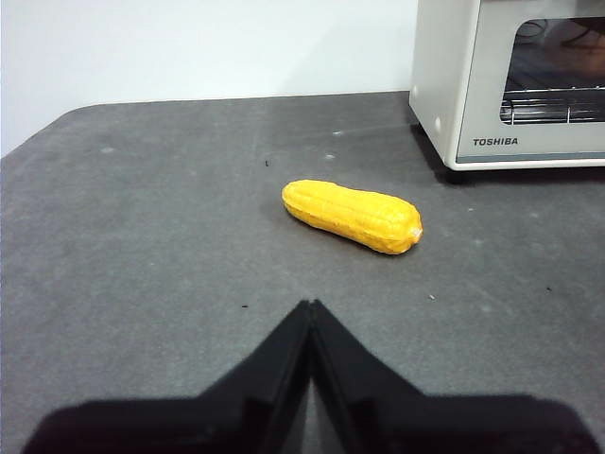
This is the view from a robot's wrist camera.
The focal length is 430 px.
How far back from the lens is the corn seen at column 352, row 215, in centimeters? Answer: 34.3 cm
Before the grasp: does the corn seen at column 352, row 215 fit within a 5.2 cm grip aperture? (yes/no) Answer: yes
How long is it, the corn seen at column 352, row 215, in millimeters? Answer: 131 mm
